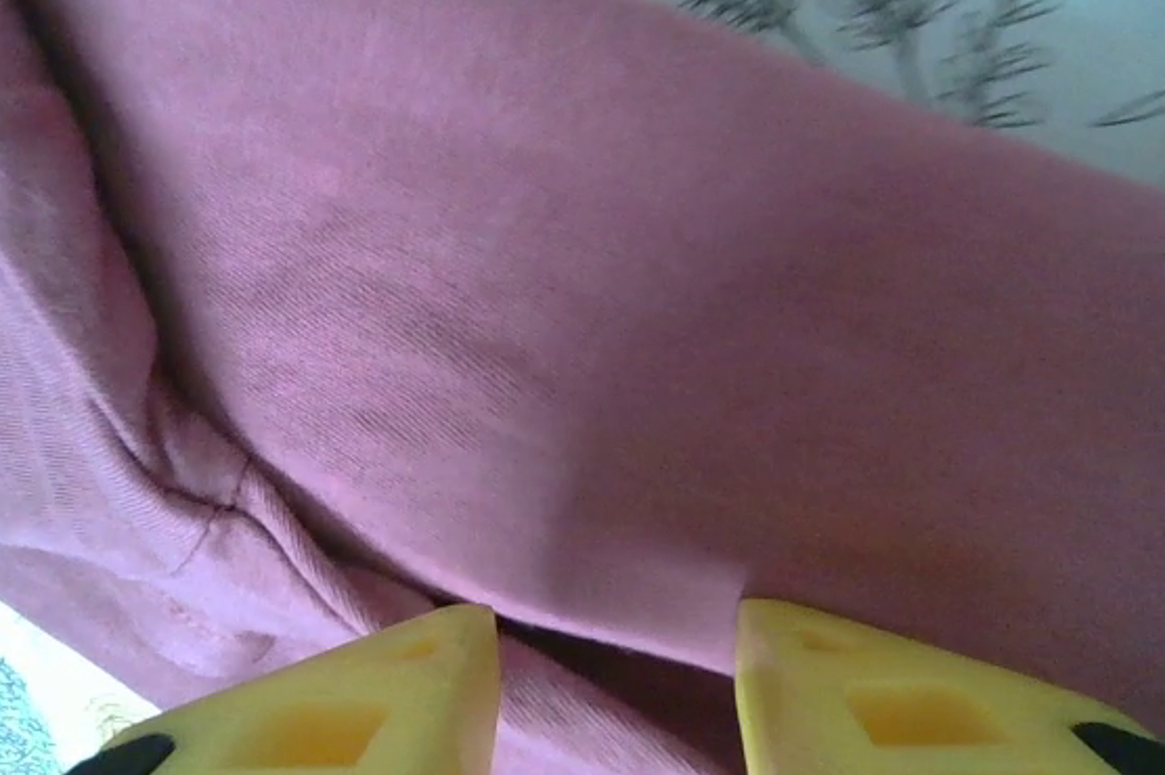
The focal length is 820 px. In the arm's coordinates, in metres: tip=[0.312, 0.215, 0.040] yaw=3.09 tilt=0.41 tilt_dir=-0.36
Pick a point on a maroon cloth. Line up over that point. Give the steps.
Maroon cloth: at (388, 271)
Going straight down, the gripper lands at: (633, 613)
Gap right in the image ≈ -0.030 m
Gap up in the image ≈ 0.040 m
Image right, in the arm's axes = (cos(yaw), sin(yaw)) = (cos(3.09), sin(3.09)) = (-0.999, 0.052)
Image up, in the arm's axes = (-sin(yaw), cos(yaw)) = (-0.052, -0.999)
Move = gap right × image right + gap up × image up = -0.030 × (-0.999, 0.052) + 0.040 × (-0.052, -0.999) = (0.028, -0.042) m
Goal = tip + move = (0.312, 0.215) + (0.028, -0.042) = (0.340, 0.173) m
Length of the move = √(0.028² + (-0.042)²) = 0.050 m
Lined up to begin with (within 0.02 m)? 0.050 ≥ 0.02, so no
